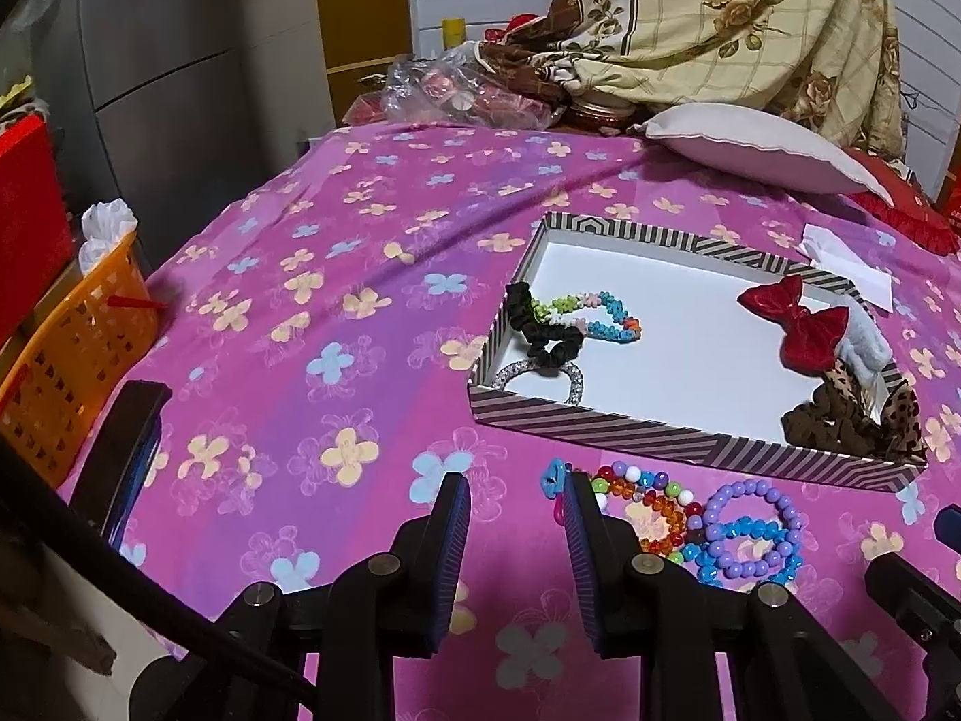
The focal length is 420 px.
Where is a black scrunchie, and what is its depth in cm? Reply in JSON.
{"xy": [538, 333], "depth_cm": 27.4}
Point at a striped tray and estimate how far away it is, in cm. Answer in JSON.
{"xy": [508, 410], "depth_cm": 24.5}
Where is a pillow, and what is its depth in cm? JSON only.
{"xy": [739, 139], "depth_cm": 44.8}
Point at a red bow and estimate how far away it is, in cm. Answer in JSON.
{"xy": [807, 352], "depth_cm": 28.3}
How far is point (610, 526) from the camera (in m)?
0.09
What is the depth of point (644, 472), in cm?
23.2
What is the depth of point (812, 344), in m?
0.29
